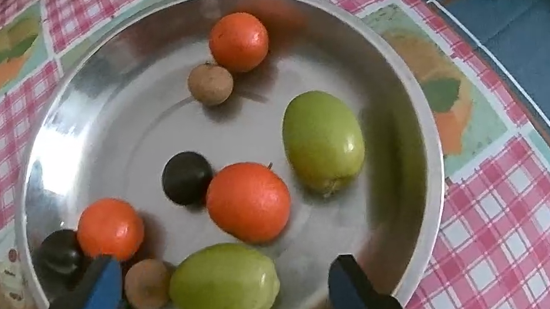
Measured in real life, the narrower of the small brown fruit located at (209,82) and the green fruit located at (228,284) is the small brown fruit.
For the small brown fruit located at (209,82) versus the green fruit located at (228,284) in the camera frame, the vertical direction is up.
